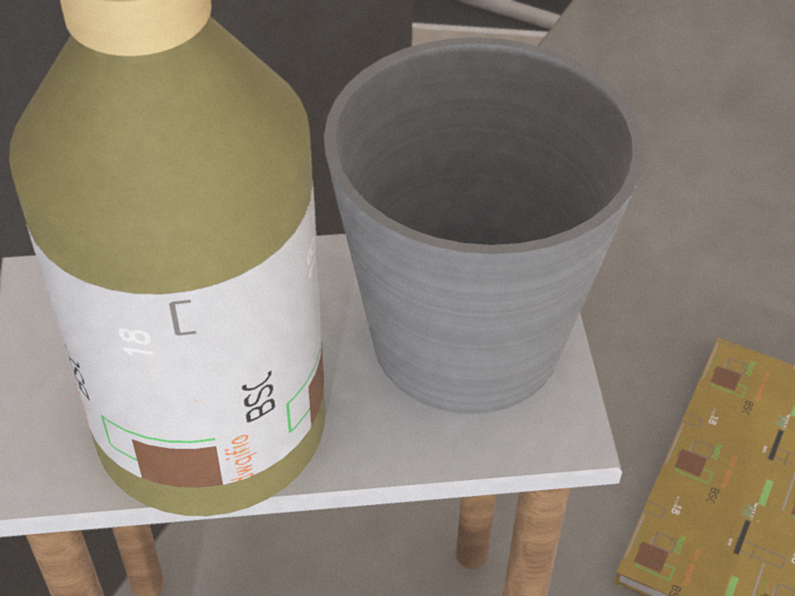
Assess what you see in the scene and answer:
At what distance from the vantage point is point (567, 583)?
0.56 meters

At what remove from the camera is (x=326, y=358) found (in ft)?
1.26

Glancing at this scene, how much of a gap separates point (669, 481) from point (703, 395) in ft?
0.18

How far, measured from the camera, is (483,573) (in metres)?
0.57

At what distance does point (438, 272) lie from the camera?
0.31 meters

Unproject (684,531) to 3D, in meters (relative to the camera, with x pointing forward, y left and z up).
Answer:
(0.572, -0.131, -0.107)

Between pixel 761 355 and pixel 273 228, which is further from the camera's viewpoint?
pixel 761 355

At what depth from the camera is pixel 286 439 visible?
0.34 m

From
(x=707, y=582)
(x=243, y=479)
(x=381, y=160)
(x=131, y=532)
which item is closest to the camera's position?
(x=243, y=479)

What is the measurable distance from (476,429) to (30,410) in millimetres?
132

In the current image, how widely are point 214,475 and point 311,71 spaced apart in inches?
27.24

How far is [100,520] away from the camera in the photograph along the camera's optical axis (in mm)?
349

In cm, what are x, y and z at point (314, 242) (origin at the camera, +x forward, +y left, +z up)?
(30.8, 2.0, 1.4)

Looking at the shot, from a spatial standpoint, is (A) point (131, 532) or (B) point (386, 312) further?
(A) point (131, 532)

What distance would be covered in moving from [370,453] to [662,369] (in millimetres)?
318

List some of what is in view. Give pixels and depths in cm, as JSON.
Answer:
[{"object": "cup", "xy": [478, 181], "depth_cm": 38.1}]

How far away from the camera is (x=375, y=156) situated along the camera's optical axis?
1.174 ft

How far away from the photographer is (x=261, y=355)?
304 millimetres
